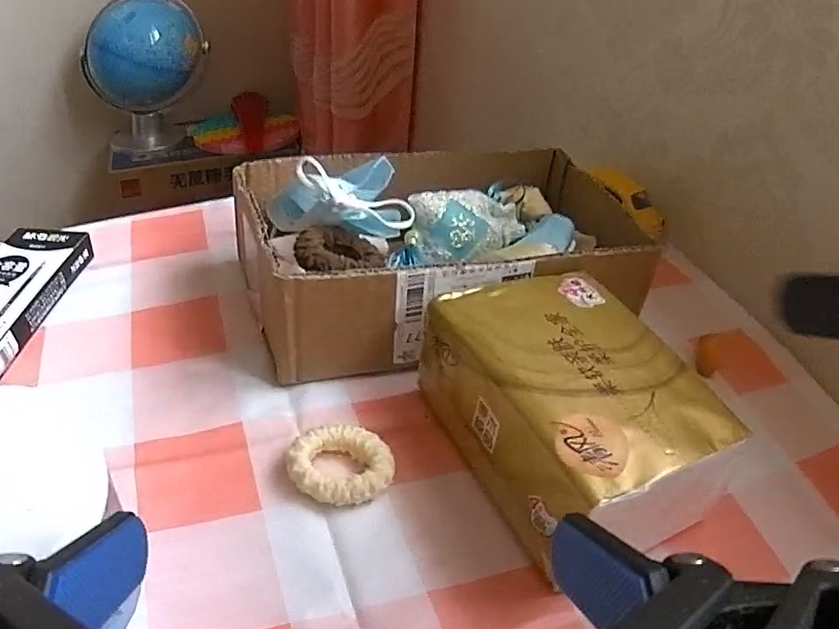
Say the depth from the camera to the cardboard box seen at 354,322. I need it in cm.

31.1 cm.

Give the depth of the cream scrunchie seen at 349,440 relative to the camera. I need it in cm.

29.4 cm.

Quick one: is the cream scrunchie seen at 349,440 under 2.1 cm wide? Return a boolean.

False

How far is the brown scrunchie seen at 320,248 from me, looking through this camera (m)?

0.314 m.

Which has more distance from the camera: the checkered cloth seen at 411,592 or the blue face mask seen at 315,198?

The blue face mask.

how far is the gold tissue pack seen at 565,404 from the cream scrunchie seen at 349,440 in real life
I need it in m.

0.101 m.

